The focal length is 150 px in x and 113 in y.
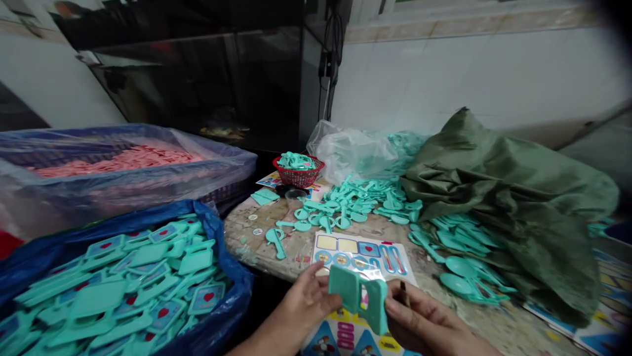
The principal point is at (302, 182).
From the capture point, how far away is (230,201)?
872 millimetres

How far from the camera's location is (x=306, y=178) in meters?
0.554

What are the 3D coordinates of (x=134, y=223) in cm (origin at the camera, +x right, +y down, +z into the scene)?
(-41.9, 13.7, 38.7)

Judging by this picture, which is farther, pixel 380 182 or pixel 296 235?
pixel 380 182

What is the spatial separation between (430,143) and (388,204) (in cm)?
46.6

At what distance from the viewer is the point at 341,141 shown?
0.535 metres

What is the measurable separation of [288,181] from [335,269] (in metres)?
0.397

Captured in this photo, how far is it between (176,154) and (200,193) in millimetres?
630

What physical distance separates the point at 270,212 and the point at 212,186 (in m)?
0.249

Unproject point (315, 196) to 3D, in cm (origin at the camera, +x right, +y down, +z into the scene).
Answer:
(4.9, 6.8, 55.7)

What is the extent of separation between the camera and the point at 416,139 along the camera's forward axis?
2.632ft

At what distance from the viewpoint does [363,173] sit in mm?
692

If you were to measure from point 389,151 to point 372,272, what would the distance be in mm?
547

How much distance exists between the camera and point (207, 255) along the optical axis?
1.105ft

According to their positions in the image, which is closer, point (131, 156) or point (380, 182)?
point (380, 182)

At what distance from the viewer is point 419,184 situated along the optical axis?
18.77 inches

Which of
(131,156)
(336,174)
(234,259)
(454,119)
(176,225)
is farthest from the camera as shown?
(131,156)

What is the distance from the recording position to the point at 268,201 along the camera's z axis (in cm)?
53.0

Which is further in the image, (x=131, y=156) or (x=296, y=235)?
(x=131, y=156)

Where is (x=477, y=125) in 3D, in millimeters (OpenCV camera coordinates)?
(713, -306, 627)

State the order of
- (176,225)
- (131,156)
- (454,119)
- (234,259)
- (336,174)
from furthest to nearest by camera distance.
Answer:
(131,156) → (454,119) → (336,174) → (176,225) → (234,259)

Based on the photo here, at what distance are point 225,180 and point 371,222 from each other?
21.59 inches

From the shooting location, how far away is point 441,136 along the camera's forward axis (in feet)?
2.185
